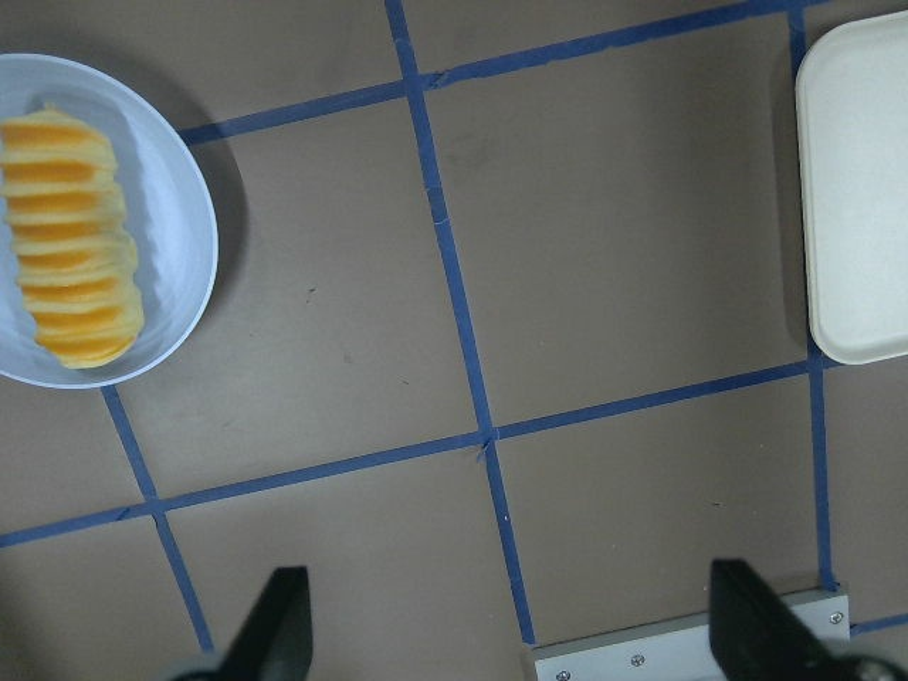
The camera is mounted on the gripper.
Is the bread positioned less than 5.9 inches from the arm's fingertips?
(A) Yes (B) No
B
